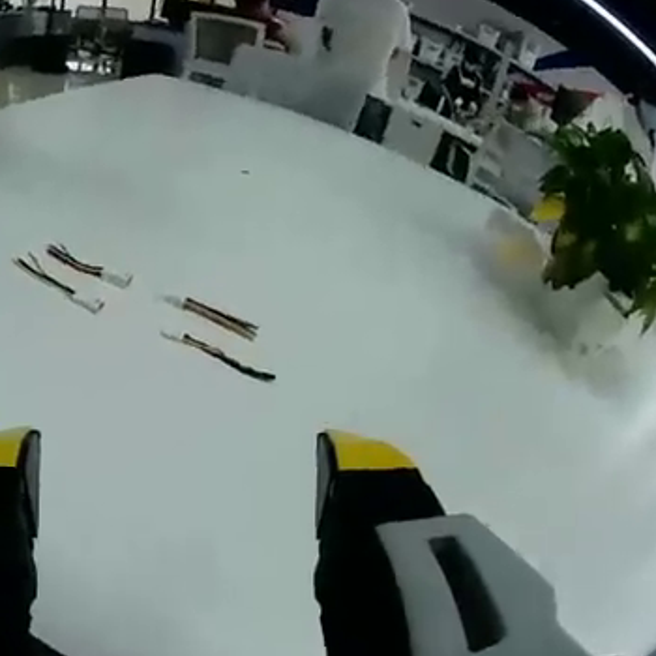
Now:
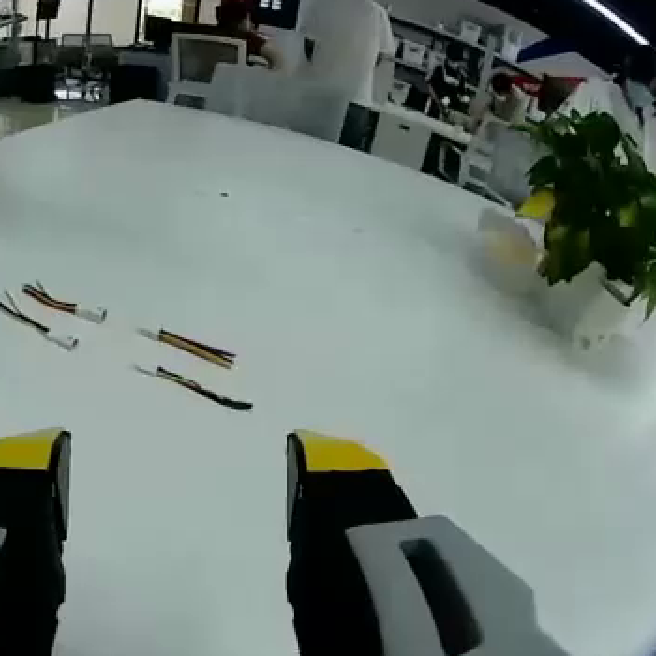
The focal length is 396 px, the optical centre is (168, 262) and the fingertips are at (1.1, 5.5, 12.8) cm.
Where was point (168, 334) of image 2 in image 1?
[194, 303]
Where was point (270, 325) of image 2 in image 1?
[291, 301]
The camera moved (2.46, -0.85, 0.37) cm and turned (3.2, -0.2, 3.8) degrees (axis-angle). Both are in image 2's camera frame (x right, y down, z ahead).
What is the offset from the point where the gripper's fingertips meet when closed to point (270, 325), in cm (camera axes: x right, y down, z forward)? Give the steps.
Same point in image 1: (291, 301)
Lens distortion: small
Corrected for the turn = (291, 301) rotated by (-3.2, 0.2, -3.8) degrees = (296, 315)
Disparity in x = 296 - 270 = 26 px
Pixels from centre = 296 - 168 = 128 px
Depth = (focal length * move right - pixels from centre * move ahead) / disparity = (396 * 2.46 - 128 * 0.37) / 26 = (974.16 - 47.36) / 26 = 926.8 / 26 = 35.6 cm
Right of the camera: about 9.5 cm
Down from the camera: about 5.8 cm
Offset = (right, down, depth) - fingertips = (9.5, 5.8, 35.6) - (1.1, 5.5, 12.8) = (8.4, 0.3, 22.8) cm
Between the fingers? no
